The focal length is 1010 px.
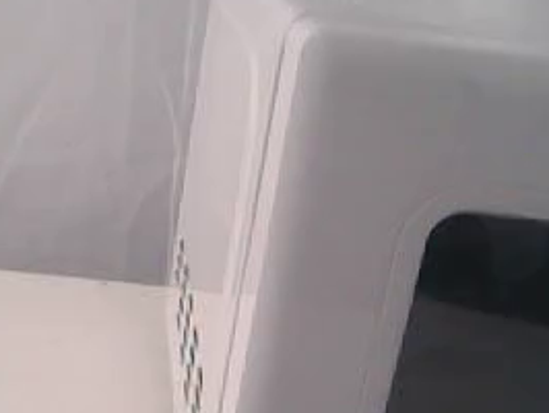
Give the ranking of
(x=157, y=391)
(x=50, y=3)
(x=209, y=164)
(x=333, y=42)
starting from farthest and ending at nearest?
(x=50, y=3) > (x=157, y=391) > (x=209, y=164) > (x=333, y=42)

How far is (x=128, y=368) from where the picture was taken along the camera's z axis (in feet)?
2.10

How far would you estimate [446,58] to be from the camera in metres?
0.33

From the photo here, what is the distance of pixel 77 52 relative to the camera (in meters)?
0.77

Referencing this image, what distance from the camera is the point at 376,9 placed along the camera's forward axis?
377 mm

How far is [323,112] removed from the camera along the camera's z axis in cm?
33.0

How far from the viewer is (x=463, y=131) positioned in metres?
0.34

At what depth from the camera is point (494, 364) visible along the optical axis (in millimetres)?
374

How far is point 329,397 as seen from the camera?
36.7 centimetres

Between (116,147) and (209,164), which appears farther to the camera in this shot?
(116,147)

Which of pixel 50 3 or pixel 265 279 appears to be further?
pixel 50 3

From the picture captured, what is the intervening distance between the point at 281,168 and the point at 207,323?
0.449 feet

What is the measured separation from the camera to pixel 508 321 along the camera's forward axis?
14.48 inches

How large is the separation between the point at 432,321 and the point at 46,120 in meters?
0.49

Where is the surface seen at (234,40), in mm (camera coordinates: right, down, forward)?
(-19, -76, 473)

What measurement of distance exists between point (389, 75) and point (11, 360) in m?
0.38

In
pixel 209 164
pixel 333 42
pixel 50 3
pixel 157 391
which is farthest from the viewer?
pixel 50 3

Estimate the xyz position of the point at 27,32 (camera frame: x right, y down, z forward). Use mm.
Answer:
(-187, -133, 761)

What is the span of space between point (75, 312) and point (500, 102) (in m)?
0.44

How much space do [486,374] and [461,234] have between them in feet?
0.19

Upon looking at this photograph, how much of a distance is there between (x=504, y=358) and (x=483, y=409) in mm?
22

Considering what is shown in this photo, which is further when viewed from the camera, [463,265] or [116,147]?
[116,147]

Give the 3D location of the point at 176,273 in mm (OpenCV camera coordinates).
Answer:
(-62, 43, 648)
